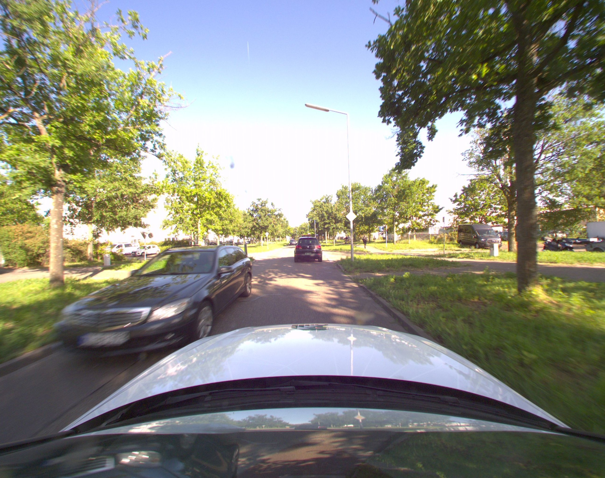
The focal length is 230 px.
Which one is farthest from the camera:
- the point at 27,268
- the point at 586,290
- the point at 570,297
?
the point at 27,268

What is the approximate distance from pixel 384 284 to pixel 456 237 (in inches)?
1223

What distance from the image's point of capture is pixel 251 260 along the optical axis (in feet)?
21.9

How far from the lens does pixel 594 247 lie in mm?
13291

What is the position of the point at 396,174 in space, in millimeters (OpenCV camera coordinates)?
(2375, -1654, 5978)

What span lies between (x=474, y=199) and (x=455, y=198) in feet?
9.26

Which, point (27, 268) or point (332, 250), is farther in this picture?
point (332, 250)

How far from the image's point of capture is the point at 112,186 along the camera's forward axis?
825 centimetres

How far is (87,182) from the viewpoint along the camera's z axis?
25.7ft

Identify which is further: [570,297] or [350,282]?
[350,282]

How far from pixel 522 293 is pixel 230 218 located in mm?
49346

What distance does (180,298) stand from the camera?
3.52m

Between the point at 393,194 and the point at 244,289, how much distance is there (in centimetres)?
2660

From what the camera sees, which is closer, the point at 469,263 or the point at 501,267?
the point at 501,267

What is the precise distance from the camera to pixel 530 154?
4296mm

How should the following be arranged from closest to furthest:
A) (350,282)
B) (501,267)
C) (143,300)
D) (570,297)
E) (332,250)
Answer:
(143,300) < (570,297) < (350,282) < (501,267) < (332,250)

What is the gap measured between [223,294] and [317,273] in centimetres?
615

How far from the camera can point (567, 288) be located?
15.4ft

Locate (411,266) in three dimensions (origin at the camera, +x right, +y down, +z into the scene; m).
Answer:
(4.62, 1.28, 9.98)

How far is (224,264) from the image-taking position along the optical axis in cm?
577

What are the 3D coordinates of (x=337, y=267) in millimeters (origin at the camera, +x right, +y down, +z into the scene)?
(1658, 1571, 12069)

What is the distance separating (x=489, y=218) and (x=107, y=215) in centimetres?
3995

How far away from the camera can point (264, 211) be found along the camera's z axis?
4063 cm
